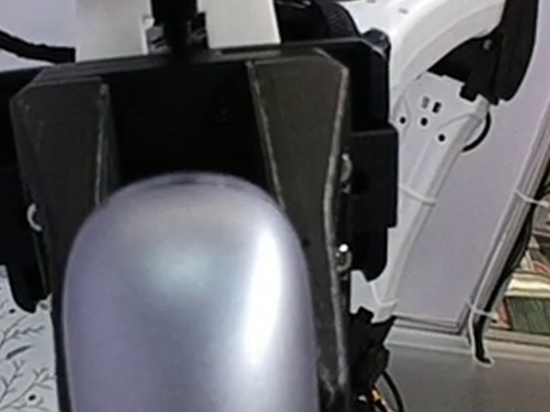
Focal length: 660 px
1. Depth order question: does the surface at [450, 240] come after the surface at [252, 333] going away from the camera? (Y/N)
Y
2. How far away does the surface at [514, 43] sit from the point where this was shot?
44.8 cm
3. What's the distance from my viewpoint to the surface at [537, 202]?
74.8 cm
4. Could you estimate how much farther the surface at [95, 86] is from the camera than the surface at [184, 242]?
6.6 cm
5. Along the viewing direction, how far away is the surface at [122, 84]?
13.5 cm
